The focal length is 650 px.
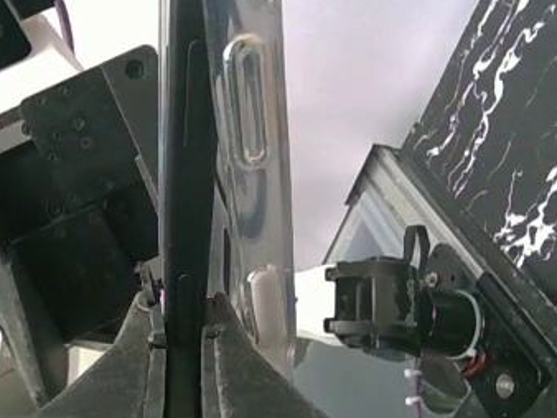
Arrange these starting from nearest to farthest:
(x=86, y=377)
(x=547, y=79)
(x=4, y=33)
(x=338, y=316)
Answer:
(x=86, y=377) → (x=4, y=33) → (x=338, y=316) → (x=547, y=79)

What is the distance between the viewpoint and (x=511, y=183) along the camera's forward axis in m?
0.632

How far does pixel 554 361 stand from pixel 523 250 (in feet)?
0.331

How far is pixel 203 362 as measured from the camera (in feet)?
0.324

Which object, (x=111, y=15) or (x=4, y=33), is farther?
(x=111, y=15)

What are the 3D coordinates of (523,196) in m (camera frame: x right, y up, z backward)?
(0.219, 0.011, -0.615)

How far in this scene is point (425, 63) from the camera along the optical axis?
0.804m

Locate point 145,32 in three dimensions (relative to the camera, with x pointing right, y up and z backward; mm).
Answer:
(-148, 198, -711)

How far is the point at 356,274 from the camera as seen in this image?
1.897 feet

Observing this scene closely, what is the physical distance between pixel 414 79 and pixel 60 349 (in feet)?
2.204

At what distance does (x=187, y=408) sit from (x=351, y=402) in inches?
29.29

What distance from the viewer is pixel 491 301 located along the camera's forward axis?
24.56 inches

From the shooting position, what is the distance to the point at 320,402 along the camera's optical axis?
88.6 centimetres

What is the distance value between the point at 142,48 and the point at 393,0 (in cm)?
58.2

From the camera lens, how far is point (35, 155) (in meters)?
0.254

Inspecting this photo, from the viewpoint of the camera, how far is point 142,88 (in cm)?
24.5

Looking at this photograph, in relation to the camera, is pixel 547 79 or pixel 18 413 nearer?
pixel 547 79
